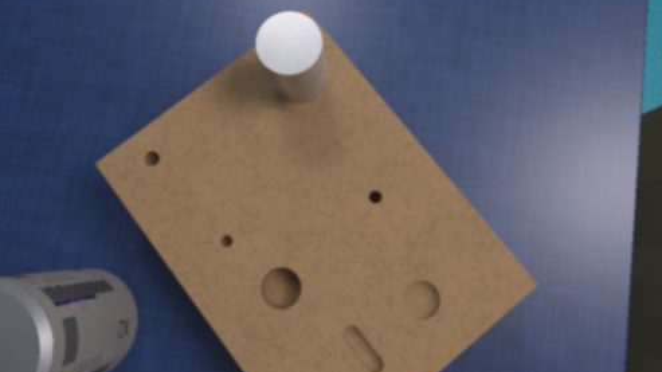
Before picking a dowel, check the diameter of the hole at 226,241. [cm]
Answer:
0.7 centimetres
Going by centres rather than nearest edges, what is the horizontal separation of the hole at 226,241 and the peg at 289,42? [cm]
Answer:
10.7 centimetres
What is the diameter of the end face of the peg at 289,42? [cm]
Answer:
3.4 centimetres
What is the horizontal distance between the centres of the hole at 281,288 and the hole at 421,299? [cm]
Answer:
8.0 centimetres
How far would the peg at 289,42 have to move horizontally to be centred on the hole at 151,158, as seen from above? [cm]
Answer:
10.1 centimetres
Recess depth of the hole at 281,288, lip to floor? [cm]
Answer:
1.6 centimetres
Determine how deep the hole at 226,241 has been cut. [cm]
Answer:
0.9 centimetres
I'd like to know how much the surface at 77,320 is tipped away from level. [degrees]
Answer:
90°
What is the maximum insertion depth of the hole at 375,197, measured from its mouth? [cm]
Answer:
1.4 centimetres
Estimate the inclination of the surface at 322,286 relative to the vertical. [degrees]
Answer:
90°
